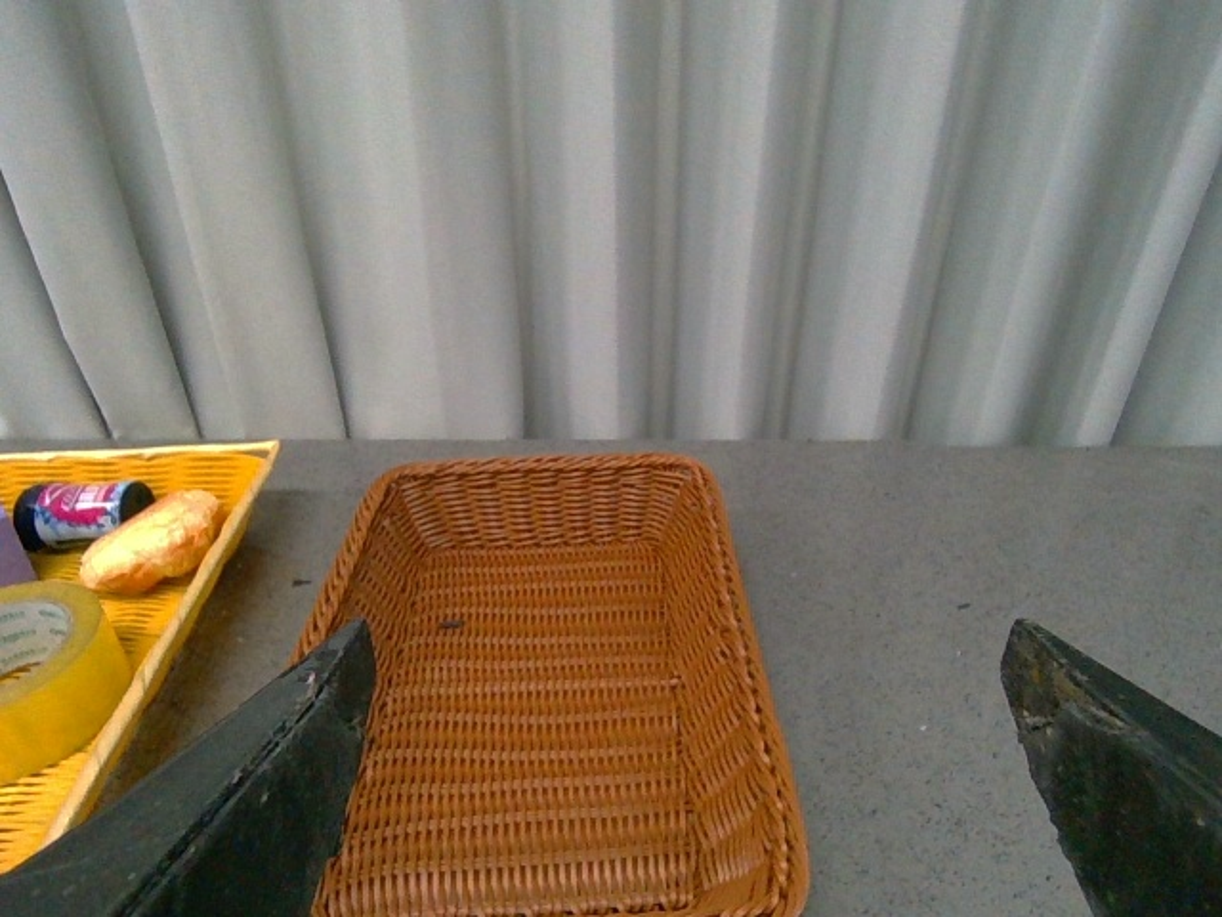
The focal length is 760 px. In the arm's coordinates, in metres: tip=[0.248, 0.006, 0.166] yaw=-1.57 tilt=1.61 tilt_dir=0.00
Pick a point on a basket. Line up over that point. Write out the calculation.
Basket: at (745, 631)
Going straight down, the gripper lands: below the picture
Offset right in the picture ≈ 0.057 m
Offset up in the picture ≈ 0.237 m
Picture right, in the arm's axes = (cos(yaw), sin(yaw)) = (cos(-1.57), sin(-1.57)) = (0.001, -1.000)
Picture up, in the arm's axes = (-sin(yaw), cos(yaw)) = (1.000, 0.001)
Move = offset right · picture right + offset up · picture up = 0.057 · (0.001, -1.000) + 0.237 · (1.000, 0.001) = (0.237, -0.057) m
Goal = tip + move = (0.248, 0.006) + (0.237, -0.057) = (0.485, -0.051) m
Distance to move = √(0.237² + (-0.057)²) = 0.244 m
Lined up before the move (within 0.02 m)? 0.244 ≥ 0.02, so no
